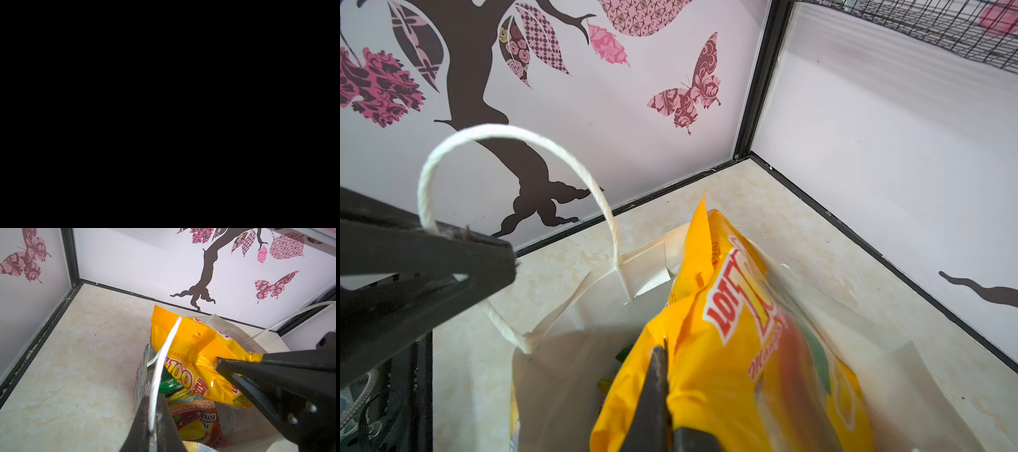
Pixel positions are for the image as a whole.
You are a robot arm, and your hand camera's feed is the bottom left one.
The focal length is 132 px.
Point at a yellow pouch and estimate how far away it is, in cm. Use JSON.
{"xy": [186, 346], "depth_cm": 16.0}
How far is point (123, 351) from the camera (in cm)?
44.6
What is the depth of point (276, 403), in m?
0.12
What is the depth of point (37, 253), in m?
0.39
